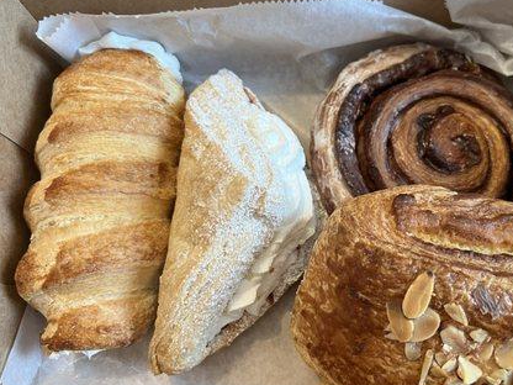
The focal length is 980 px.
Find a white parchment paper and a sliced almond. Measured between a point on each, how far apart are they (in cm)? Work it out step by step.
White parchment paper: at (296, 90), depth ~ 48.6 cm
Sliced almond: at (418, 295), depth ~ 36.0 cm
Gap in the image plane ~ 10.0 cm
Depth gap = 48.6 - 36.0 = 12.6 cm
Distance = sqrt(gap in the image plane**2 + depth gap**2) = sqrt(10.0**2 + 12.6**2) = 16.1 cm
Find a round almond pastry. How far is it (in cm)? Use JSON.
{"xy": [444, 306], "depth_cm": 36.1}
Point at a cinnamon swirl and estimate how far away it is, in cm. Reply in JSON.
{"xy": [427, 130], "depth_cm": 43.6}
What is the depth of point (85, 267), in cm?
41.4
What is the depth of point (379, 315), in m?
0.37
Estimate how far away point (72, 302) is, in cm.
42.0
